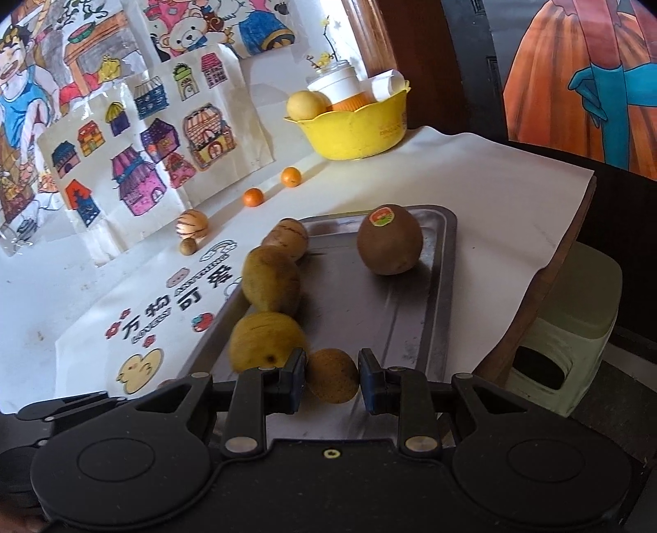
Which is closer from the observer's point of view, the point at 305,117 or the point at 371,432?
the point at 371,432

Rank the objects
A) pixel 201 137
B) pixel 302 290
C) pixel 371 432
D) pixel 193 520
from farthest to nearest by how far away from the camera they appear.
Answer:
pixel 201 137, pixel 302 290, pixel 371 432, pixel 193 520

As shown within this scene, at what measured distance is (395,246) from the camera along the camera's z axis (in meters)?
0.225

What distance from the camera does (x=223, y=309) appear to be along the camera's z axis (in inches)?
10.98

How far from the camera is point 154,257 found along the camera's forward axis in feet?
1.532

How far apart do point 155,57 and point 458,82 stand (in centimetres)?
63.0

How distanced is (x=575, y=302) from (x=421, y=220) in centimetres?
40.2

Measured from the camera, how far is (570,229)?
23.1 centimetres

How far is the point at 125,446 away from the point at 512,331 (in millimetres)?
221

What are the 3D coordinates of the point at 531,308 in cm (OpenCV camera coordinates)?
(15.0, 2.0, 19.5)

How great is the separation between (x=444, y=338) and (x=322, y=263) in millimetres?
159

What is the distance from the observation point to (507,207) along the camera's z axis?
28.1 centimetres

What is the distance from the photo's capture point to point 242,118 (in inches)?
18.41

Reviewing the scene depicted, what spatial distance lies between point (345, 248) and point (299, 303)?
8.3 cm

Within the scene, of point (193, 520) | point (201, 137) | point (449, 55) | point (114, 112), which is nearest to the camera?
point (193, 520)

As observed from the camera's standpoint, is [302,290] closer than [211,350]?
No

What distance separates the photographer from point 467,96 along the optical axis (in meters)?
0.579

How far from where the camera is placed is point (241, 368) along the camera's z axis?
178mm

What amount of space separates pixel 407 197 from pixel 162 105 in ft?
1.335

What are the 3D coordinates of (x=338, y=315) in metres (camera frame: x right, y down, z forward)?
(0.005, 0.026, 0.244)

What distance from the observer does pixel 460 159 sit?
38.2 cm

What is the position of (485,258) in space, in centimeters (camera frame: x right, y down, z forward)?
(12.8, -2.0, 23.2)
